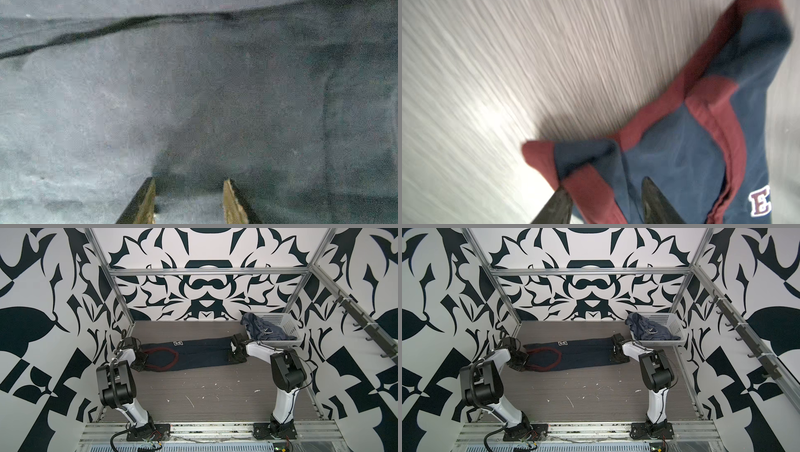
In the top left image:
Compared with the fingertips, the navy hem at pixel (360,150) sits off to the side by 0.082m to the right.
